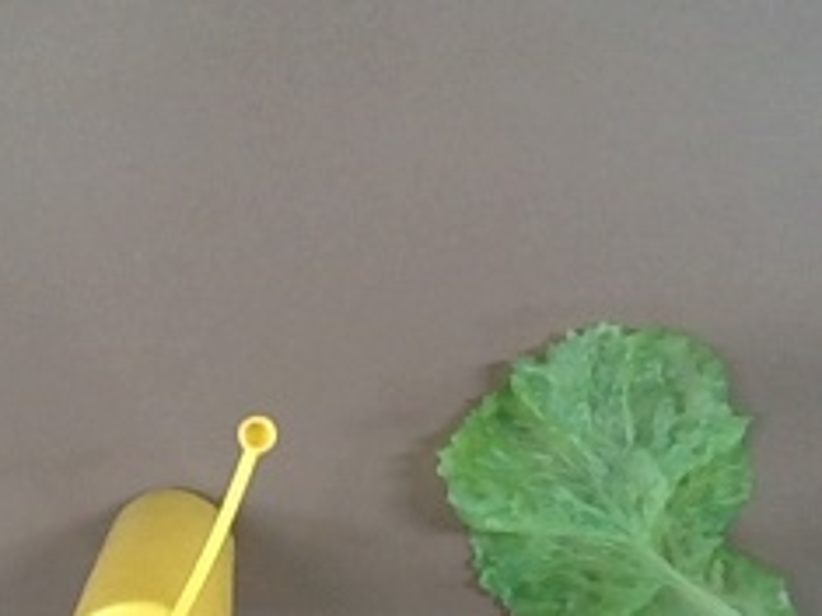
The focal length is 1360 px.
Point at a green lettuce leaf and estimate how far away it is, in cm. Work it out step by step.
Position in the image: (599, 474)
Edge pixels: (501, 604), (746, 500)
Apparent size = √((746 - 501)² + (604 - 500)²) = 266 px
Real size ≈ 9.9 cm
Distance from the camera = focal length · real size / apparent size = 1360 · 9.9 / 266 = 50.6 cm
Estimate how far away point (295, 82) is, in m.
0.474
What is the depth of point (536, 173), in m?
0.484
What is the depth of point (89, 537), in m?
0.506
